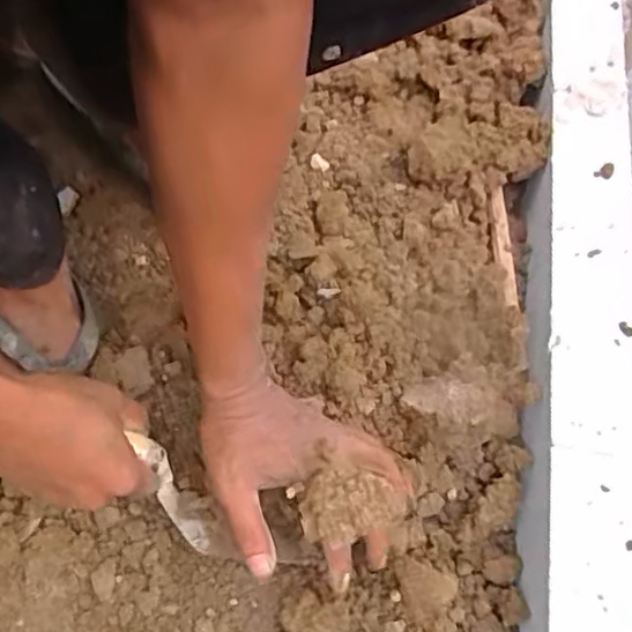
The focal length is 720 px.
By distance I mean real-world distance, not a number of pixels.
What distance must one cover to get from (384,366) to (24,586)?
1.057 ft

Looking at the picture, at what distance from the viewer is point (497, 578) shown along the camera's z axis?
0.547m

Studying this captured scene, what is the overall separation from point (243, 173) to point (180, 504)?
0.797 ft

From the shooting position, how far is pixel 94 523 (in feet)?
1.675

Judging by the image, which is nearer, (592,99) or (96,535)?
(96,535)

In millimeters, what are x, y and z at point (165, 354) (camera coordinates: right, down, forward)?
(-113, 30, 539)

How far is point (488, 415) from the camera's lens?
575 millimetres

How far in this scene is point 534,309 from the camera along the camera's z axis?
0.638m

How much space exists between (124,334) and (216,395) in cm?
14.2

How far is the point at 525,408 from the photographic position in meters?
0.602

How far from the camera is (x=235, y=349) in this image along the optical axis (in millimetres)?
454

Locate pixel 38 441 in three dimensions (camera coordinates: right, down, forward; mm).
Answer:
(-164, 75, 415)

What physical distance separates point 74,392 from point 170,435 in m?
0.118

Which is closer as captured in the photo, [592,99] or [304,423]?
[304,423]

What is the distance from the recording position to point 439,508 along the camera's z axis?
58.3cm

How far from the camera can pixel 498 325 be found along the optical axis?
24.76 inches

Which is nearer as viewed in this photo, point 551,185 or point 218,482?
point 218,482

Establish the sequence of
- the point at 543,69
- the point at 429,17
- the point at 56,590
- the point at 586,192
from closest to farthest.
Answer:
the point at 429,17 → the point at 56,590 → the point at 586,192 → the point at 543,69

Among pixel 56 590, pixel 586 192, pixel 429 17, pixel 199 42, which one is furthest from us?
pixel 586 192

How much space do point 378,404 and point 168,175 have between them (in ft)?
0.903

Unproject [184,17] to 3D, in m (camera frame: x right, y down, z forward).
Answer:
(-0.060, -0.131, 0.341)

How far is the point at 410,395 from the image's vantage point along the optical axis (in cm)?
58.0

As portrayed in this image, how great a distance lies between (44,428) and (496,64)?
0.577 metres
